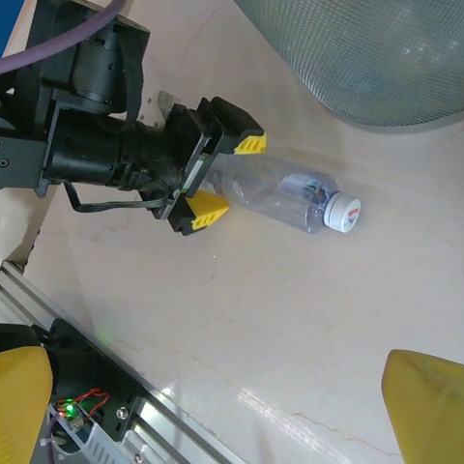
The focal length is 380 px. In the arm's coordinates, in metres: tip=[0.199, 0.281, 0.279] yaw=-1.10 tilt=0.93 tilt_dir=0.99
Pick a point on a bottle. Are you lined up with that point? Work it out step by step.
Bottle: pixel (301, 197)
Spot straight below the gripper: (395, 357)
Error right in the image: about -0.057 m
Error up in the image: about 0.138 m
Image right, in the arm's axes = (cos(yaw), sin(yaw)) = (cos(-1.10), sin(-1.10)) = (0.454, -0.891)
Image up, in the arm's axes = (-sin(yaw), cos(yaw)) = (0.891, 0.454)
Move = error right * image right + error up * image up = -0.057 * (0.454, -0.891) + 0.138 * (0.891, 0.454) = (0.097, 0.113) m
Target = tip + move = (0.199, 0.281) + (0.097, 0.113) = (0.296, 0.394) m
Length of the move = sqrt(0.097^2 + 0.113^2) = 0.149 m
Lined up (within 0.02 m)? 0.149 >= 0.02, so no
